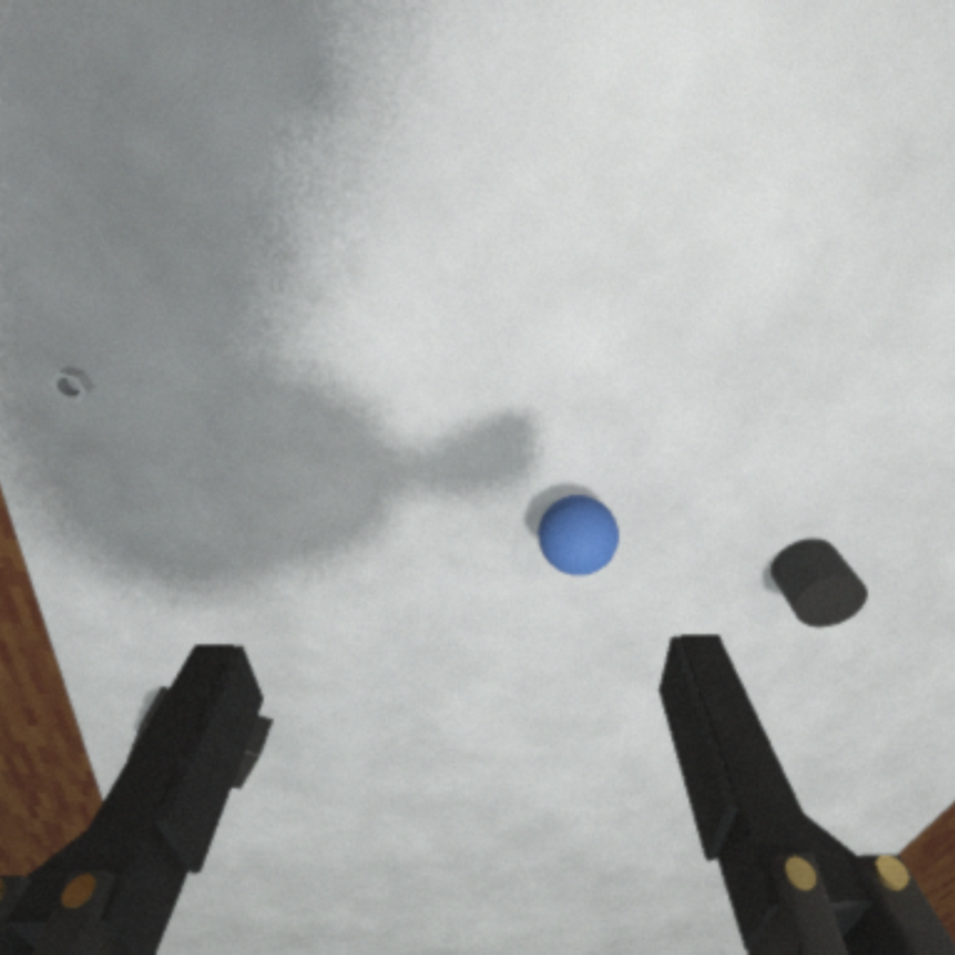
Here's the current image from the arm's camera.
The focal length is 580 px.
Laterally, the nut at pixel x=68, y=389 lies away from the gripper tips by 18.0 cm left.
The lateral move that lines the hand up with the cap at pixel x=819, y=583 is 17.3 cm right.
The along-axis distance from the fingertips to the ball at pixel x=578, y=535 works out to 11.1 cm.
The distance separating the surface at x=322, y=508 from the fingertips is 17.7 cm.
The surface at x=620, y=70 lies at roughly 20.2 cm from the camera.
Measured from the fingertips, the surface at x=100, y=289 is 21.9 cm away.
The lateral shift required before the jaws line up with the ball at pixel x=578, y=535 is 4.7 cm right.
